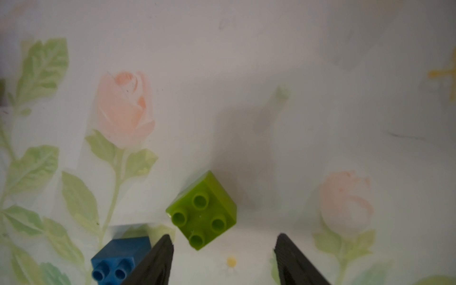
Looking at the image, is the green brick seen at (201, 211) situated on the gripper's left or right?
left
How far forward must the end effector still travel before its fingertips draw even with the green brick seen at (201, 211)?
around 0.007 meters
